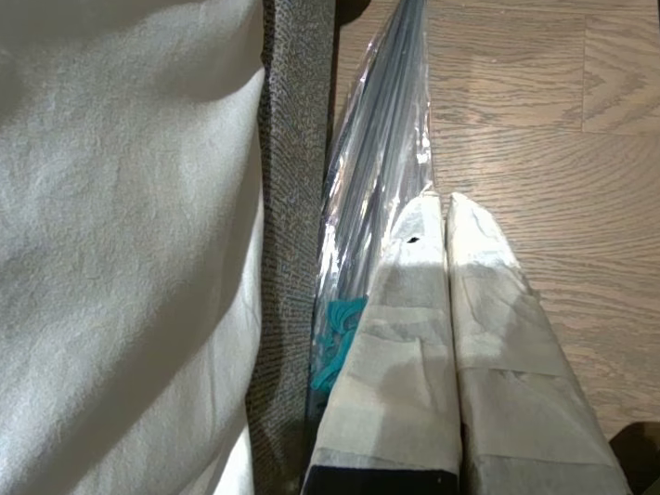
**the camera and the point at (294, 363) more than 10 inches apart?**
Yes.

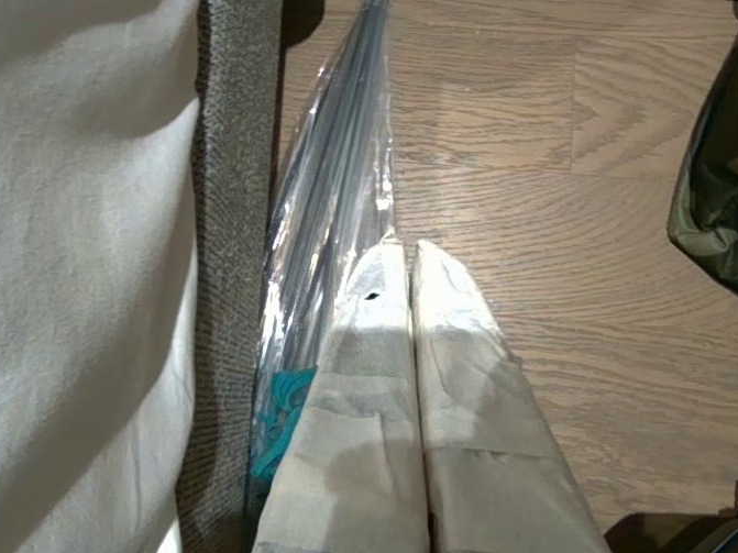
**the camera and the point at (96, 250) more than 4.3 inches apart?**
Yes.

